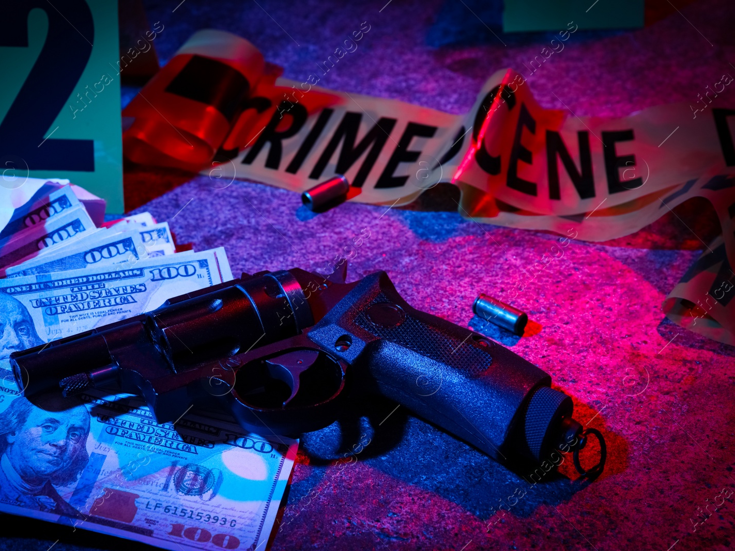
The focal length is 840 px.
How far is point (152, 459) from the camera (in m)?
0.299
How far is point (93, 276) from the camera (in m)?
0.349
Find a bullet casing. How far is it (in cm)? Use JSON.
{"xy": [500, 314], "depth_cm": 33.7}
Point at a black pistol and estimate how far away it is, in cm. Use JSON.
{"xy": [317, 365], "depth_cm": 29.7}
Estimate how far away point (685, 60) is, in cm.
48.7
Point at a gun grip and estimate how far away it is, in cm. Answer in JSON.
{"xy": [434, 366], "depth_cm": 28.0}
